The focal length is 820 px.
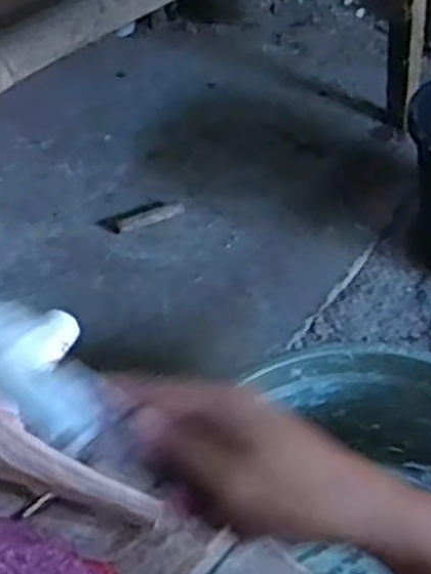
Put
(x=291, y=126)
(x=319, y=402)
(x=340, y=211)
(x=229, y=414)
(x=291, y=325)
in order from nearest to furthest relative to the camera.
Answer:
(x=229, y=414) < (x=319, y=402) < (x=291, y=325) < (x=340, y=211) < (x=291, y=126)

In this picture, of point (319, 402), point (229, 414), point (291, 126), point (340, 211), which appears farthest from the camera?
point (291, 126)

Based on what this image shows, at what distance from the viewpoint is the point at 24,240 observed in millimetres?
1365

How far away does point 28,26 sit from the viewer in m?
1.092

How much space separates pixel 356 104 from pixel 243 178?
1.129 ft

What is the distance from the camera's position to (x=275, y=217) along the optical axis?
4.393 feet

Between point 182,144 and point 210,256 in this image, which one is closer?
point 210,256

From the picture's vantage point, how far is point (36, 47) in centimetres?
106.6

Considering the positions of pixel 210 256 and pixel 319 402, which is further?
pixel 210 256

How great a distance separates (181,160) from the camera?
1.490 meters

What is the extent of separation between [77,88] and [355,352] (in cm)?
97.3

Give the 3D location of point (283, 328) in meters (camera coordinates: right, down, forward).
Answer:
(0.102, 0.060, 1.216)

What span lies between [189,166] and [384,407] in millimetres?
652

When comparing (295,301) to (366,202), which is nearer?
(295,301)

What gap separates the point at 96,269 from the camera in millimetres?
1306

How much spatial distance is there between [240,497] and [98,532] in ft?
0.901

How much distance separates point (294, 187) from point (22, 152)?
0.521 metres

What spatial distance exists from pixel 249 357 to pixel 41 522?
0.570m

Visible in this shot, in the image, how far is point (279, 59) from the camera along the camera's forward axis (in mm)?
1788

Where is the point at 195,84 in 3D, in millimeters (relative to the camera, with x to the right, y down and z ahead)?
(-40, -419, 1689)

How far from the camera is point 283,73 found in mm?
1733

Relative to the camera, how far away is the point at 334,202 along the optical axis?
138.4 centimetres

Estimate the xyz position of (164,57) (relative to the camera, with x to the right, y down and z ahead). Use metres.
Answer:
(-0.108, -0.492, 1.753)
